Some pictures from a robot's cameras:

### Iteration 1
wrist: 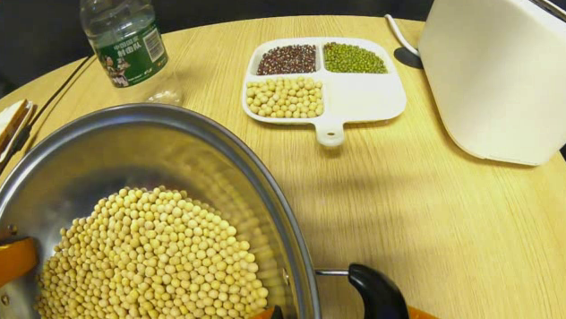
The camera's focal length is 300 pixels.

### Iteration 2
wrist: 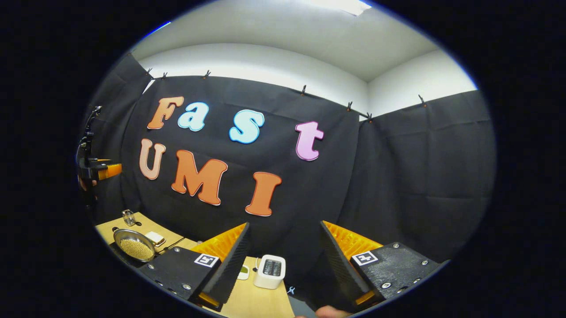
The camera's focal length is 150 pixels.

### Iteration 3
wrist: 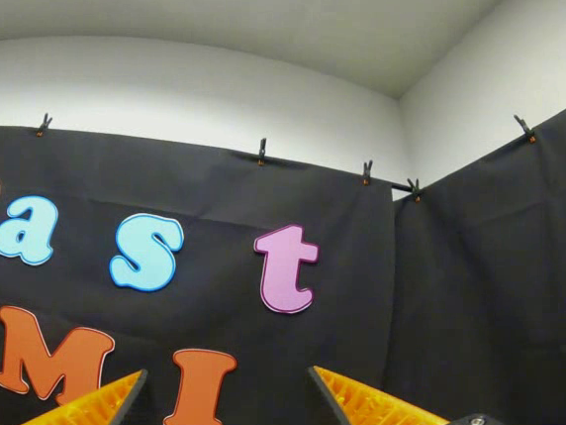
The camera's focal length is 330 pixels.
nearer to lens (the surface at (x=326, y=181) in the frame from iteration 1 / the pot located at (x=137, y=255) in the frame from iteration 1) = pot located at (x=137, y=255) in the frame from iteration 1
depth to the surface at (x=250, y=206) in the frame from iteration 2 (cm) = 68
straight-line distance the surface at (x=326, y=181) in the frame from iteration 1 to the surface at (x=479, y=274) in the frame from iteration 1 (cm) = 17
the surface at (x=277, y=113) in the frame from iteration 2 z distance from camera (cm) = 69
